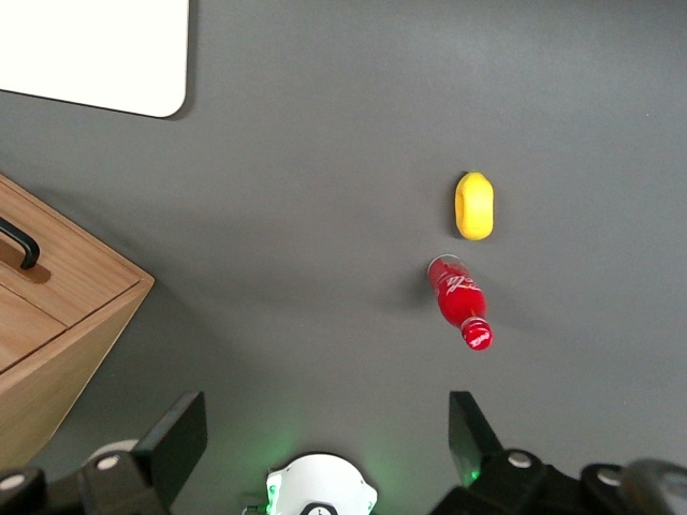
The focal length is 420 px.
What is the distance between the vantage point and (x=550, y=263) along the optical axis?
57.2 cm

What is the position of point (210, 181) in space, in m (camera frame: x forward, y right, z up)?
(0.544, -0.181, 0.100)

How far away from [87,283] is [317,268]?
28.6 centimetres

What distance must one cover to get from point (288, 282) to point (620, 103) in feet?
1.590

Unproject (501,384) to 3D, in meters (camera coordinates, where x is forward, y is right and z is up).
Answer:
(0.635, 0.236, -0.196)

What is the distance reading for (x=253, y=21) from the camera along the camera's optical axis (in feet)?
1.583

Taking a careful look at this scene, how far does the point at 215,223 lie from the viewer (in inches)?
22.13

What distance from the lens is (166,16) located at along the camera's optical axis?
481 millimetres

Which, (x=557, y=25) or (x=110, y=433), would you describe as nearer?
(x=557, y=25)

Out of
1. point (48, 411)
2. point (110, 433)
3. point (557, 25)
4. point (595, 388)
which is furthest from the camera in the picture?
point (110, 433)

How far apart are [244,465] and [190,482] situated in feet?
0.346

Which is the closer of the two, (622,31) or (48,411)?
(622,31)

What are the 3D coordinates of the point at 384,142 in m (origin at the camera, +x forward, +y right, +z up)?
(0.524, 0.046, 0.147)

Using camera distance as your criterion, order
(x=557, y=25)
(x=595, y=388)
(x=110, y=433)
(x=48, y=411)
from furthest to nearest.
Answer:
(x=110, y=433) → (x=595, y=388) → (x=48, y=411) → (x=557, y=25)

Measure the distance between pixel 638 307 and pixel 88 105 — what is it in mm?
794

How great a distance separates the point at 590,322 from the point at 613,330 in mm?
38

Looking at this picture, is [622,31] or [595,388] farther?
[595,388]

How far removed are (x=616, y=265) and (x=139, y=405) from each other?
29.59 inches

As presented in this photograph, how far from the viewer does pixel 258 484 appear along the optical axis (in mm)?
709

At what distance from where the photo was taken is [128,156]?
535 mm

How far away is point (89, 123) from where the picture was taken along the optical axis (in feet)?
1.715

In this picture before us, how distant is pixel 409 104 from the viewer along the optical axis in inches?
20.04

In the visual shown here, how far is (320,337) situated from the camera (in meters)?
0.615
